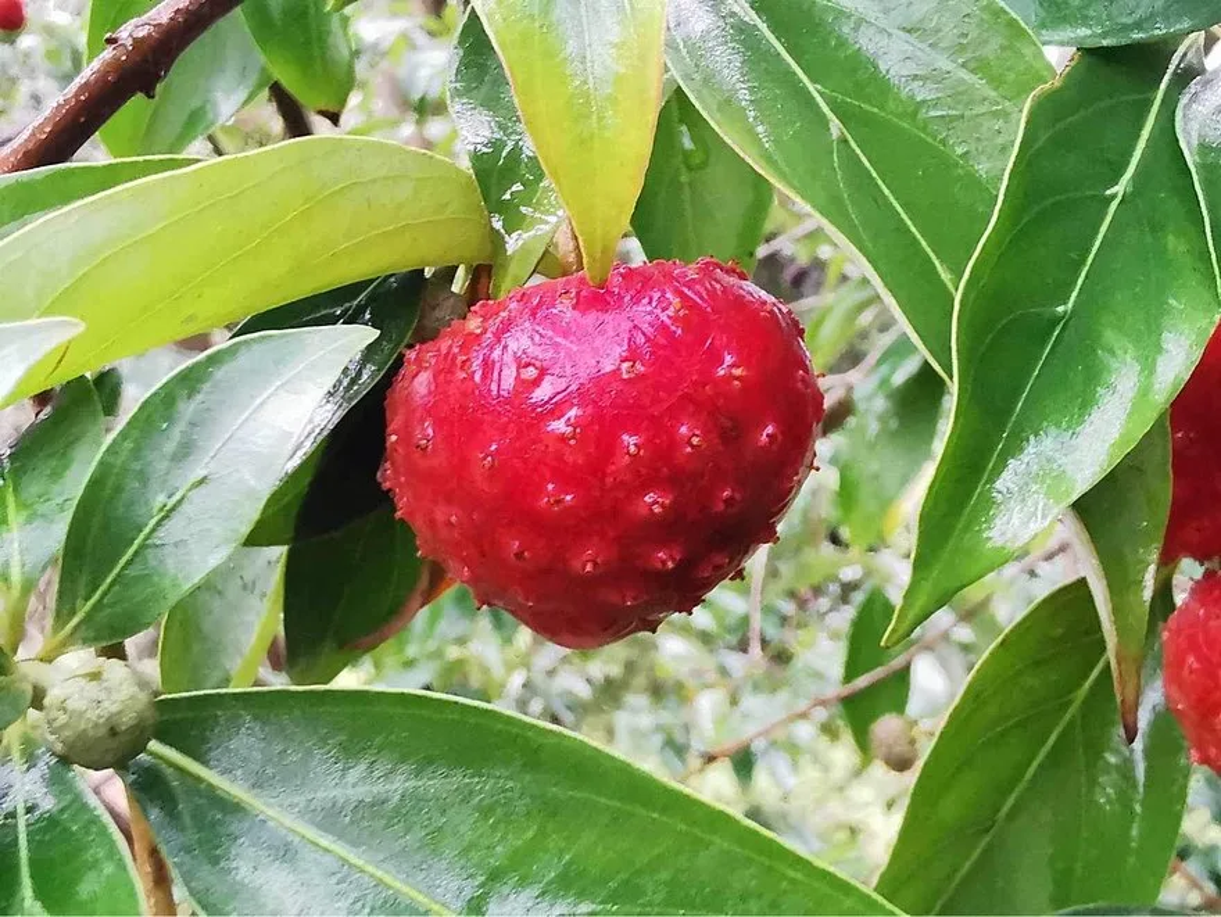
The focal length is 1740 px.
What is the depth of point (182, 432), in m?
0.126
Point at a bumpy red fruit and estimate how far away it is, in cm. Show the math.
Location: (604, 443)
Edge pixels: (400, 513), (812, 372)
Size in pixels = sqrt((812 - 400)^2 + (513 - 372)^2) = 435 px
Actual size: about 3.0 cm
Depth = focal length * actual size / size in pixels = 1740 * 3.0 / 435 = 12.0 cm
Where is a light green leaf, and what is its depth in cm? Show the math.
Location: (441, 816)
Edge pixels: (131, 772), (885, 905)
Size in pixels = sqrt((885 - 131)^2 + (905 - 772)^2) = 766 px
Actual size: about 5.2 cm
Depth = focal length * actual size / size in pixels = 1740 * 5.2 / 766 = 11.8 cm
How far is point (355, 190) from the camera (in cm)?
11.8
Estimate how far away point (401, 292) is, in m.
0.135
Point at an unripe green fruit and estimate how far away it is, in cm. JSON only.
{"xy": [99, 716], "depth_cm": 12.2}
